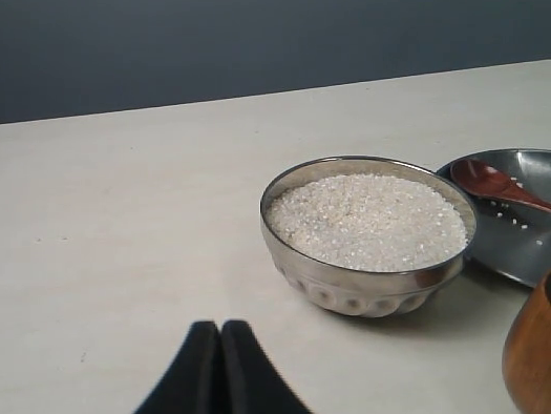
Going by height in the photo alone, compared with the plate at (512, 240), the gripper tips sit lower.
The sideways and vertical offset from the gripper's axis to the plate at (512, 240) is 22.7 centimetres right and 8.1 centimetres down.
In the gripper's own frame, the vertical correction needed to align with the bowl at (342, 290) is 6.7 centimetres down.
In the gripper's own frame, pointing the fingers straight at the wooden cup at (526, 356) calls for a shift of 15.3 centimetres right and 8.1 centimetres down.
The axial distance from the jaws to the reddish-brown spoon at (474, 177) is 33.4 centimetres.
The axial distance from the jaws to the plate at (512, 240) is 26.7 centimetres.
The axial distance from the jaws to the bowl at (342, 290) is 16.0 centimetres.
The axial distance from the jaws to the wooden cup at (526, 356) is 11.7 centimetres.
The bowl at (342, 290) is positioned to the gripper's right.
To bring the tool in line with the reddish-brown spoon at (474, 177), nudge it right.
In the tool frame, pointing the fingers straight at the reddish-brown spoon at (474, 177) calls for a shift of 22.4 centimetres right and 5.0 centimetres down.
